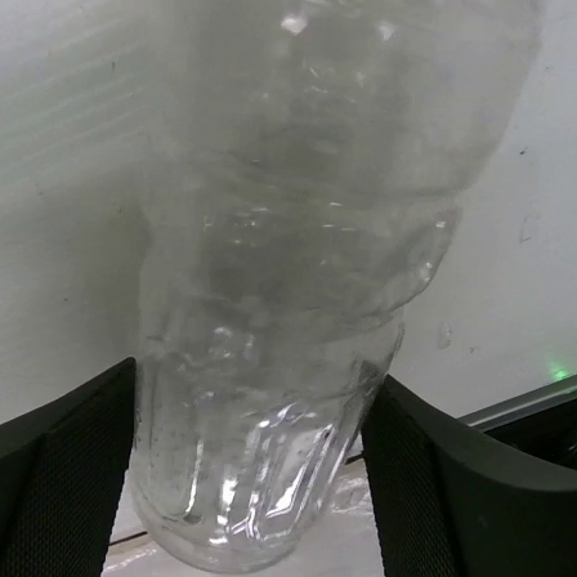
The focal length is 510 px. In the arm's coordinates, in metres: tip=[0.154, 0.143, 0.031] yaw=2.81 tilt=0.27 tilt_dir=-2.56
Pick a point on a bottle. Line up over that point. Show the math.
Bottle: pixel (320, 129)
Where the gripper would land: (249, 372)
Gap right in the image ≈ 0.021 m
Gap up in the image ≈ 0.066 m
Image right, in the arm's axes = (cos(yaw), sin(yaw)) = (cos(2.81), sin(2.81)) = (-0.946, 0.326)
Image up, in the arm's axes = (-sin(yaw), cos(yaw)) = (-0.326, -0.946)
Move = gap right * image right + gap up * image up = 0.021 * (-0.946, 0.326) + 0.066 * (-0.326, -0.946) = (-0.041, -0.056) m
Target = tip + move = (0.154, 0.143) + (-0.041, -0.056) = (0.113, 0.087) m
Length of the move = sqrt((-0.041)^2 + (-0.056)^2) = 0.069 m
Already lined up (within 0.02 m)? 0.069 >= 0.02, so no
